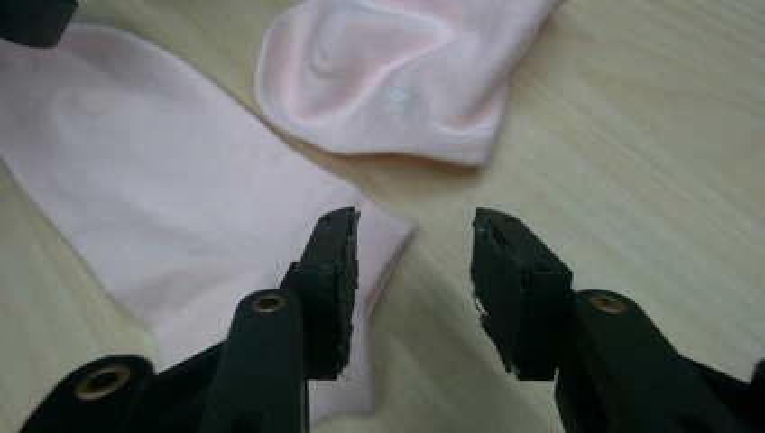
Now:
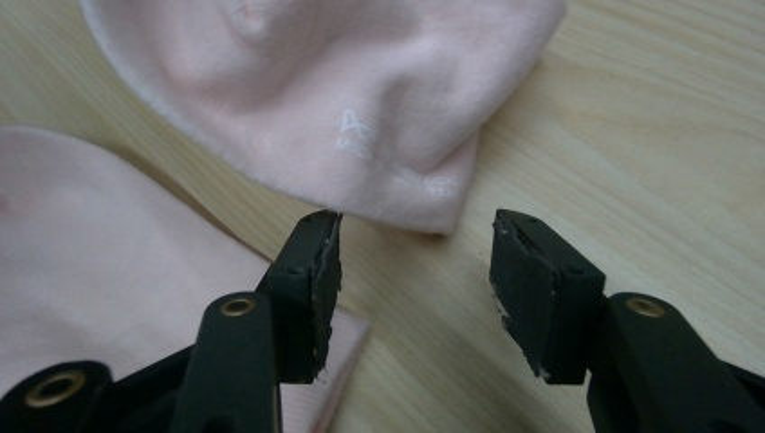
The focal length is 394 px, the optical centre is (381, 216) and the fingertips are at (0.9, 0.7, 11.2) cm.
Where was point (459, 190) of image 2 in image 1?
[492, 130]
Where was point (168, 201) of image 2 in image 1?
[234, 107]
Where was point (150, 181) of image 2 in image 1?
[219, 91]
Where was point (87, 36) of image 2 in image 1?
out of view
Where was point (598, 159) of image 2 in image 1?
[615, 114]
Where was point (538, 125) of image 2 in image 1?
[566, 80]
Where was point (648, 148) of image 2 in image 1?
[658, 110]
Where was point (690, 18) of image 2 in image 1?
[705, 6]
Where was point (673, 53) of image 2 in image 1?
[688, 34]
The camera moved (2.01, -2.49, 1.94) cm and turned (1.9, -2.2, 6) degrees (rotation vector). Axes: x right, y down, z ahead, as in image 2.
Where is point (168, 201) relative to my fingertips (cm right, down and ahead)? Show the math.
Same point in image 1: (234, 107)
Lens distortion: small
Without the rotation = (234, 107) rotated by (-1.9, 2.2, -6) degrees = (242, 137)
Disparity in x = 242 - 168 = 74 px
Pixels from centre = 242 - 381 = -139 px
Depth = (focal length × move right - pixels from centre × move ahead) / disparity = (394 × 2.01 - (-139) × 1.94) / 74 = (791.94 - (-269.66)) / 74 = 1061.6 / 74 = 14.3 cm
Right of the camera = (x - centre x) × depth / focal length = (168 - 381) × 14.3 / 394 = -7.7 cm
Down from the camera = (y - centre y) × depth / focal length = (201 - 216) × 14.3 / 394 = -0.5 cm
From the fingertips = (right, down, depth) - fingertips = (-7.7, -0.5, 14.3) - (0.9, 0.7, 11.2) = (-8.6, -1.2, 3.1) cm
Would closing now pinch that exact spot? no
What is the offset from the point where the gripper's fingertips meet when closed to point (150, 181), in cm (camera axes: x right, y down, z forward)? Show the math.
Same point in image 1: (219, 91)
Lens distortion: small
Without the rotation = (219, 91) rotated by (-1.9, 2.2, -6) degrees = (227, 123)
Disparity in x = 227 - 150 = 77 px
Pixels from centre = 227 - 381 = -154 px
Depth = (focal length × move right - pixels from centre × move ahead) / disparity = (394 × 2.01 - (-154) × 1.94) / 77 = (791.94 - (-298.76)) / 77 = 1090.7 / 77 = 14.2 cm
Right of the camera = (x - centre x) × depth / focal length = (150 - 381) × 14.2 / 394 = -8.3 cm
Down from the camera = (y - centre y) × depth / focal length = (181 - 216) × 14.2 / 394 = -1.3 cm
From the fingertips = (right, down, depth) - fingertips = (-8.3, -1.3, 14.2) - (0.9, 0.7, 11.2) = (-9.2, -2.0, 3.0) cm
Would closing now pinch that exact spot? no
